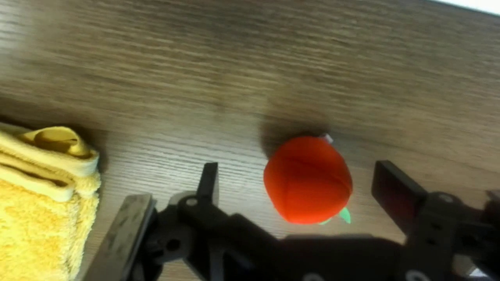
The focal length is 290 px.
Which is closer to where the photo was taken from, the folded yellow cloth near 35,218 or the round red soft toy vegetable near 306,184?
the round red soft toy vegetable
How wide does the round red soft toy vegetable near 306,184 measure?
4.8 cm
